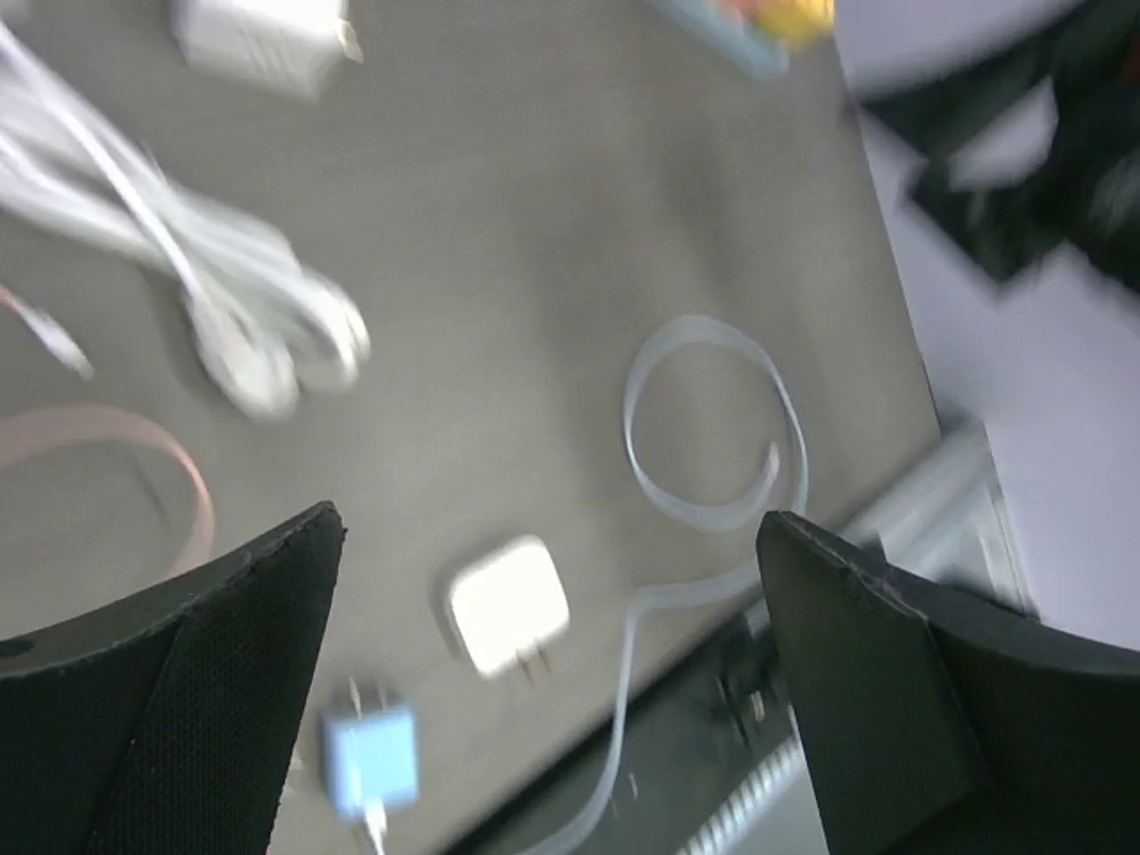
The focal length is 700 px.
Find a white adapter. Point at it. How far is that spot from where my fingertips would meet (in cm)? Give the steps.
Where the fingertips would meet: at (556, 517), depth: about 14.9 cm
White adapter: at (287, 45), depth: about 32.6 cm
Forward = object depth - fingertip depth = 32.6 - 14.9 = 17.7 cm
Right of the fingertips: about -13.0 cm
Down from the fingertips: about -20.0 cm
Straight-line distance = sqrt(forward^2 + right^2 + down^2) = sqrt(17.7^2 + (-13.0)^2 + (-20.0)^2) = 29.7 cm
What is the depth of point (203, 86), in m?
0.329
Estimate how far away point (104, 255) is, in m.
0.306
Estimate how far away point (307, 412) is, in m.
0.350
